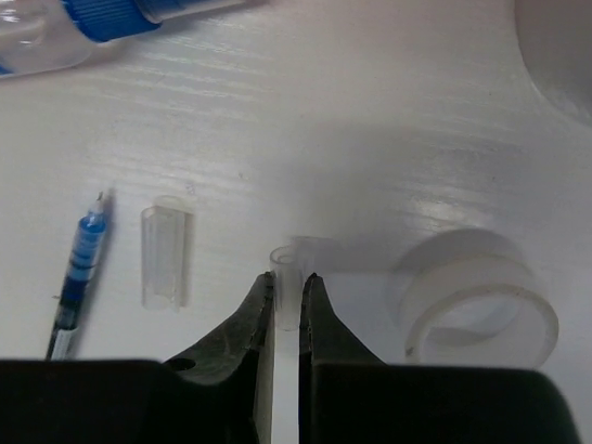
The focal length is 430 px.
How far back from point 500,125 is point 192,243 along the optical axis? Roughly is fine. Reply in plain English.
1 in, approximately.
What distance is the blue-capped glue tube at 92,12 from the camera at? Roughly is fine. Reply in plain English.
About 4 in.
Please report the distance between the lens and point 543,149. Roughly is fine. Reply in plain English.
The camera is 5 in from point 543,149.
